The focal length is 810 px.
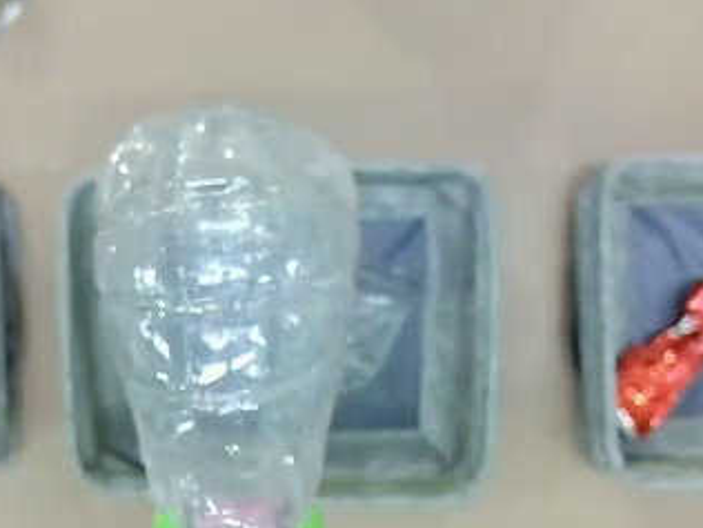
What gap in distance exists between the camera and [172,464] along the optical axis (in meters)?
0.118

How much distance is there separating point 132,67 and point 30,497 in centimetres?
34.9

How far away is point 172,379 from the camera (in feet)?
0.390

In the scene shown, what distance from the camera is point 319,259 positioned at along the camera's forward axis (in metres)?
0.123

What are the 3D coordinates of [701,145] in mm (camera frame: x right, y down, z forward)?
(278, -97, 604)

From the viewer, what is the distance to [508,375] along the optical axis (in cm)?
60.0

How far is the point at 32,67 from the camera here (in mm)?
596

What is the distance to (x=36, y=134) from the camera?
1.956 feet

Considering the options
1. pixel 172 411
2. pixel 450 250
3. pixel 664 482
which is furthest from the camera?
pixel 450 250

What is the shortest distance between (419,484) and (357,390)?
83 millimetres

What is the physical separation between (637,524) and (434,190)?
30.5 centimetres

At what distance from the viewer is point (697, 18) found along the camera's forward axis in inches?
23.78

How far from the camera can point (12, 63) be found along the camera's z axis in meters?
0.596

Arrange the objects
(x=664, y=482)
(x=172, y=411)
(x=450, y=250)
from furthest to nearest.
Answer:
1. (x=450, y=250)
2. (x=664, y=482)
3. (x=172, y=411)

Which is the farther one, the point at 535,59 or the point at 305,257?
the point at 535,59

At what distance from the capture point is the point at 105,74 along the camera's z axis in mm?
597

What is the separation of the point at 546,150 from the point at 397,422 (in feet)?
0.758

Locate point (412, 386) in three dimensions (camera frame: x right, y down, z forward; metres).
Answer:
(0.046, 0.089, 0.595)

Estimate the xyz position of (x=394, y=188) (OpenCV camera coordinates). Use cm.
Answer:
(3.2, -5.5, 58.8)

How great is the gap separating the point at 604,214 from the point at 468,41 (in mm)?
169

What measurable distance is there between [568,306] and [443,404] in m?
0.120

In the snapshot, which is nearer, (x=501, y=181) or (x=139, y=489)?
(x=139, y=489)

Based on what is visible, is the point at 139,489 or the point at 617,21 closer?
the point at 139,489
